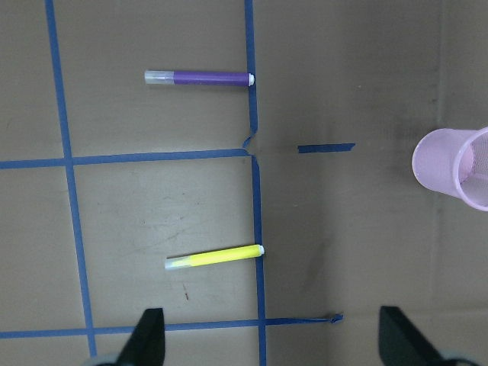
How far are the gripper fingertips from the purple pen? -> 13.4 inches
